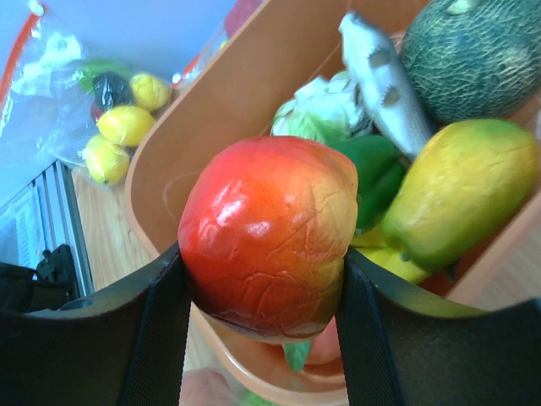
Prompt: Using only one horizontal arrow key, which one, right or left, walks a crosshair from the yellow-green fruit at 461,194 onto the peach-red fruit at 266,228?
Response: Left.

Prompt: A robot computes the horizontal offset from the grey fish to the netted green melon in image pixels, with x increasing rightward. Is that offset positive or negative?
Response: Positive.

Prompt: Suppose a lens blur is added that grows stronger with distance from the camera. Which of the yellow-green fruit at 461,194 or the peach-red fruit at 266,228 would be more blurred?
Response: The yellow-green fruit.

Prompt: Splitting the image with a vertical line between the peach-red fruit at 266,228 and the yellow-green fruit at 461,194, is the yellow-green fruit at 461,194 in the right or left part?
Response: Right.

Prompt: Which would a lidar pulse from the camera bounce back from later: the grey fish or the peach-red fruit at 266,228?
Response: The grey fish.

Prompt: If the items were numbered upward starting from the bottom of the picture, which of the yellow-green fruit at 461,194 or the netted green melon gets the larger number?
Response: The netted green melon.

